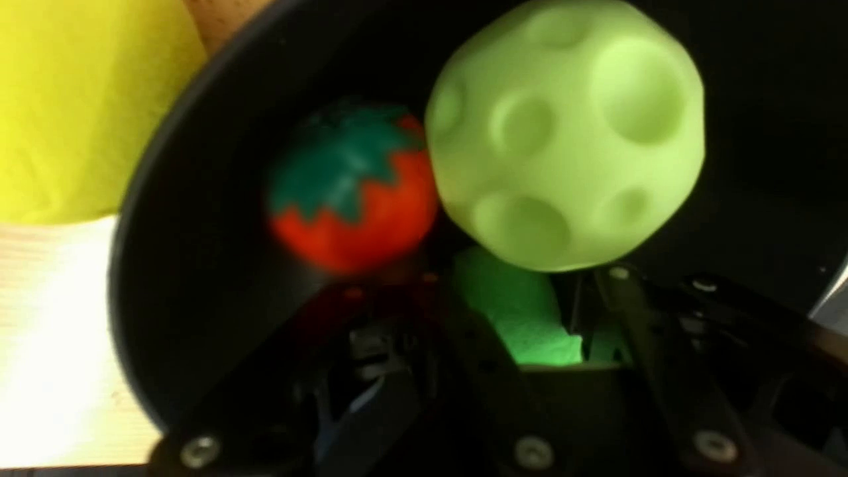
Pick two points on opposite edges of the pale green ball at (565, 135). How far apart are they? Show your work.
Actual size ~ 6.0 cm
Opposite edges: (426, 139), (705, 132)
Size in the image = sqrt((705 - 426)**2 + (139 - 132)**2) = 279 px
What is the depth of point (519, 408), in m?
0.07
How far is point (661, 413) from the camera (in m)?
0.08
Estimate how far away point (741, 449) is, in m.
0.07
